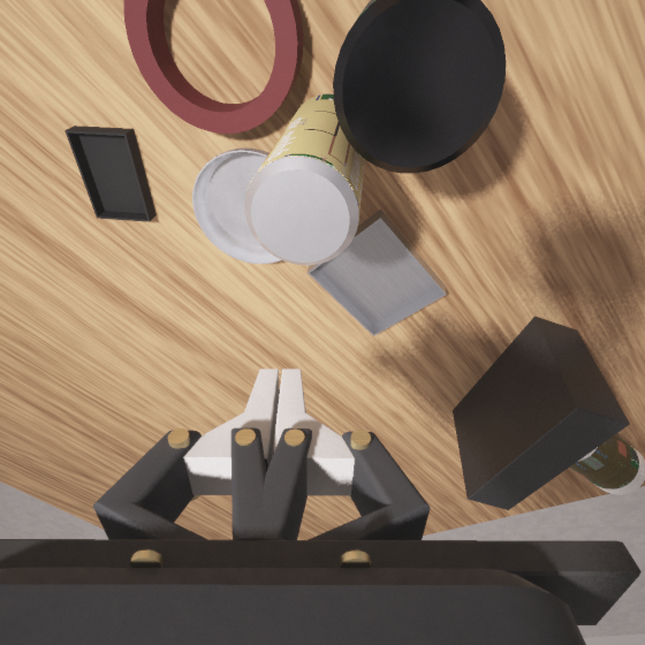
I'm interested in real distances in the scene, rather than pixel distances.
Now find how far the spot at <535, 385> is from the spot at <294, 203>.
0.27 metres
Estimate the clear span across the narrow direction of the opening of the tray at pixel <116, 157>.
0.04 metres
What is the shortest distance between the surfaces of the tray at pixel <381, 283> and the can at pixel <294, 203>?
0.04 metres
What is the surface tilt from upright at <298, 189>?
90°
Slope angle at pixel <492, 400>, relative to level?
90°
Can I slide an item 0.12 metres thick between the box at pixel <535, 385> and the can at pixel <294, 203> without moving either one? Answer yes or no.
yes
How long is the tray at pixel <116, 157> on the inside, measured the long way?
0.06 metres
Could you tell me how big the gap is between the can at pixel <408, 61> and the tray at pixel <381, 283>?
0.07 metres
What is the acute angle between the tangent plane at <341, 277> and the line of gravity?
90°
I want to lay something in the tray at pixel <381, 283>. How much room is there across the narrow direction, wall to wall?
0.07 metres
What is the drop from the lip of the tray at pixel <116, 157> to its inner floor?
0.01 metres
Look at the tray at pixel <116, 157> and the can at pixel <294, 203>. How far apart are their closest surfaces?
0.12 metres
